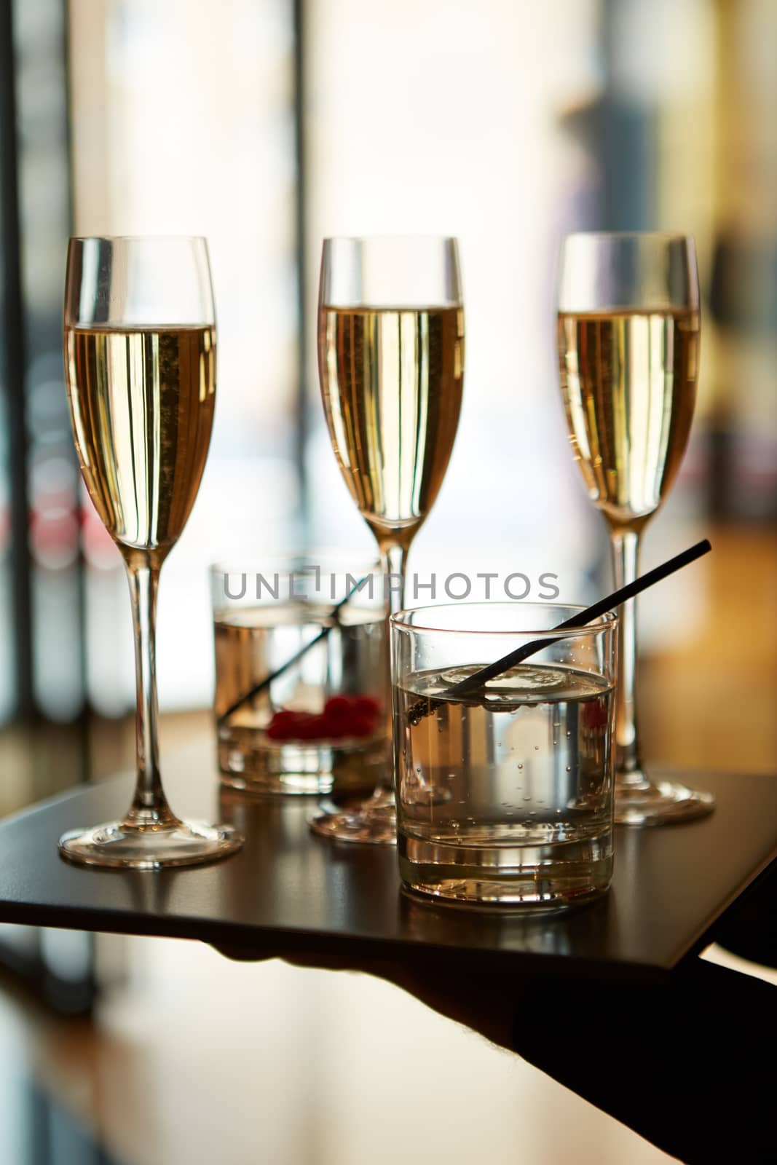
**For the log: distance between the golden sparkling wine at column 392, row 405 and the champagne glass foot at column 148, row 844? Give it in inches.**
roughly 7.2 in

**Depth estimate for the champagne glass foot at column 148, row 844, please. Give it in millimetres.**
roughly 777 mm

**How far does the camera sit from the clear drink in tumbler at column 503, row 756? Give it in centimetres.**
roughly 69.5 cm

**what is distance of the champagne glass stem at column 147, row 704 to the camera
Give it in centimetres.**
roughly 77.8 cm

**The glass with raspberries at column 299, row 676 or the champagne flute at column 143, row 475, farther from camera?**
the glass with raspberries

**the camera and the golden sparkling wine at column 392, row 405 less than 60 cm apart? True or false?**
false

